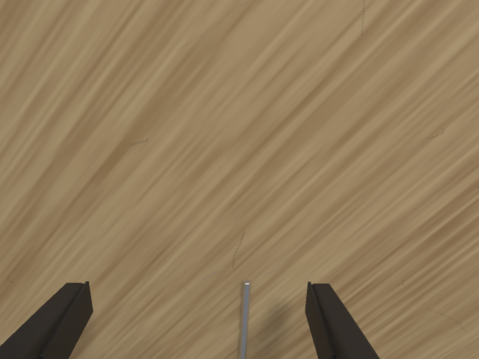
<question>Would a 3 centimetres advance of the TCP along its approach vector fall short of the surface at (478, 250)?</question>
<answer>no</answer>
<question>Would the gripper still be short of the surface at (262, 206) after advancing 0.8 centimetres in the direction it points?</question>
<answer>yes</answer>
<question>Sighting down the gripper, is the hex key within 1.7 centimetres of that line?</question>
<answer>no</answer>
